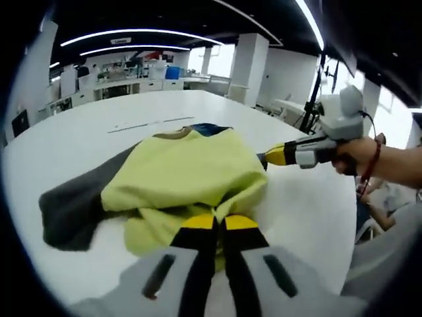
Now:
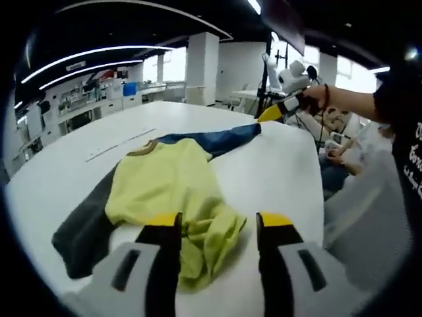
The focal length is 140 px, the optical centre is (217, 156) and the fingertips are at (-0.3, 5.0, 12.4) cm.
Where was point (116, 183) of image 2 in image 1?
[128, 164]
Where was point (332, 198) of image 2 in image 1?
[362, 244]
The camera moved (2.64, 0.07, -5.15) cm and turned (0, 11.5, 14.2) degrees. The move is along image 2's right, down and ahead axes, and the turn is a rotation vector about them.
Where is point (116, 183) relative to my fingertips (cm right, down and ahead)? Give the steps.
Match in image 1: (128, 164)
Lens distortion: too large to triangulate
Estimated depth ≈ 22.3 cm
Right of the camera ≈ -20.4 cm
Down from the camera ≈ 5.6 cm
From the fingertips = (right, down, depth) - fingertips = (-20.4, 5.6, 22.3) - (-0.3, 5.0, 12.4) = (-20.1, 0.6, 9.9) cm
Is that point where the fingertips would close? no
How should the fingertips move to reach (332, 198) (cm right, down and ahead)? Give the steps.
Match in image 1: (362, 244)
Lens distortion: too large to triangulate
Estimated depth ≈ 20.9 cm
Right of the camera ≈ 24.4 cm
Down from the camera ≈ 8.9 cm
From the fingertips = (right, down, depth) - fingertips = (24.4, 8.9, 20.9) - (-0.3, 5.0, 12.4) = (24.7, 3.9, 8.5) cm
Is that point where the fingertips would close? no
